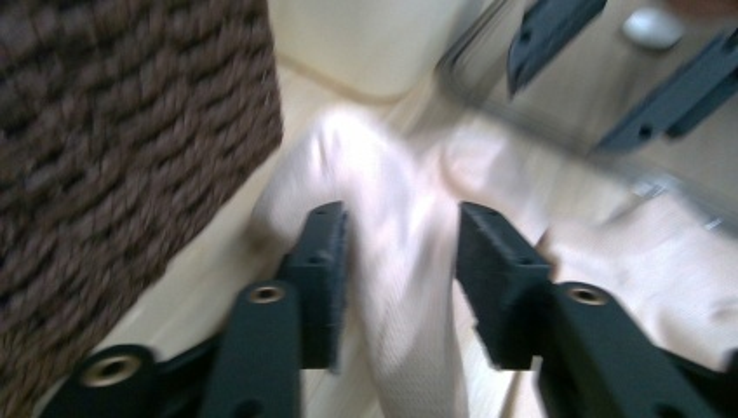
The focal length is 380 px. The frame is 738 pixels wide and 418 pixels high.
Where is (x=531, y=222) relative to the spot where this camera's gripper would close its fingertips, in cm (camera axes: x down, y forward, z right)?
(-0.2, 5.2, 6.2)

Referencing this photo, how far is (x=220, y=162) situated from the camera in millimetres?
143

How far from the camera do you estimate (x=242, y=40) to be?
12.6 centimetres

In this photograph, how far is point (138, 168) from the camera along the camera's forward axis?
0.112 metres

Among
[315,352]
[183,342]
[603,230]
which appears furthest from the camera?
[603,230]

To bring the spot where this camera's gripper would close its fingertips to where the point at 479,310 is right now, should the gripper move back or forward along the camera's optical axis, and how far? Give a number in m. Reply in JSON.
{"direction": "back", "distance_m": 0.027}

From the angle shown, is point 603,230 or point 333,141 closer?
point 333,141

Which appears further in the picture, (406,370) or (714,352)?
(714,352)

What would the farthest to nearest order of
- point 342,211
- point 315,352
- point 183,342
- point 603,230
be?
point 603,230
point 183,342
point 342,211
point 315,352

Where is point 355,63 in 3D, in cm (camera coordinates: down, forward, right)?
(-7.1, 18.5, -0.6)

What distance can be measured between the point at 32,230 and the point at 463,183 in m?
0.145

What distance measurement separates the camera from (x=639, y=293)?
156 mm

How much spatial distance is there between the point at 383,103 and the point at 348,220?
4.85 inches

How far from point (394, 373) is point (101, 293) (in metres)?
0.094

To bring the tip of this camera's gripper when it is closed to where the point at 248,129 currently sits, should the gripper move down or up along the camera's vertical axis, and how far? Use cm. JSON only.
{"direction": "up", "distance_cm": 3.9}

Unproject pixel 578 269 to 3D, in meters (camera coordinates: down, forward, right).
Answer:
(0.026, 0.160, 0.089)

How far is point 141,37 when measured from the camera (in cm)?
9.2

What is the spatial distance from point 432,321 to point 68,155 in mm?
97

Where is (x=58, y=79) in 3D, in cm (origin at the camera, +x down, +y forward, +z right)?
(-2.7, 7.9, -6.6)

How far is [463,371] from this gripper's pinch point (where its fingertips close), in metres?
0.059

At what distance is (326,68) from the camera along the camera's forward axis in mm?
199

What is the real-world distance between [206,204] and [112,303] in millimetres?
45

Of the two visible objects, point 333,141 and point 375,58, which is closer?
point 333,141

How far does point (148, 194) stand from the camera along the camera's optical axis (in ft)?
0.394

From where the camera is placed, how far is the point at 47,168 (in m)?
0.087

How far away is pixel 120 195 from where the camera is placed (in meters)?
0.111
